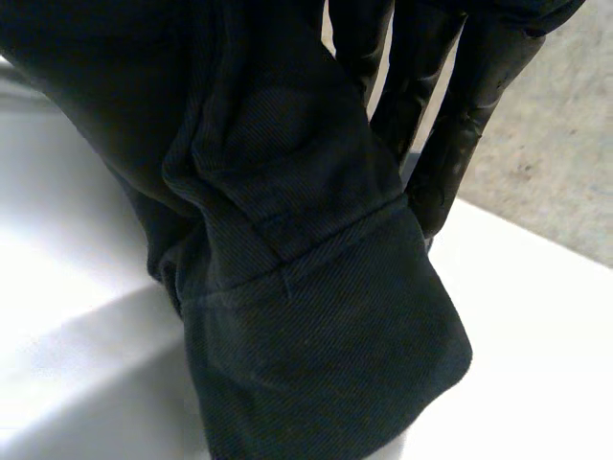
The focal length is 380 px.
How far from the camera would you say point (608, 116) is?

Around 0.468 metres.

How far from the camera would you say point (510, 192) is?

Around 0.534 metres.

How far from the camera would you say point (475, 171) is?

Around 0.550 metres.

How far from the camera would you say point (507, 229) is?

Around 0.474 metres.

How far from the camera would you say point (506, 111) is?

Around 0.517 metres.

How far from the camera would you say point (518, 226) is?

Around 0.537 metres.

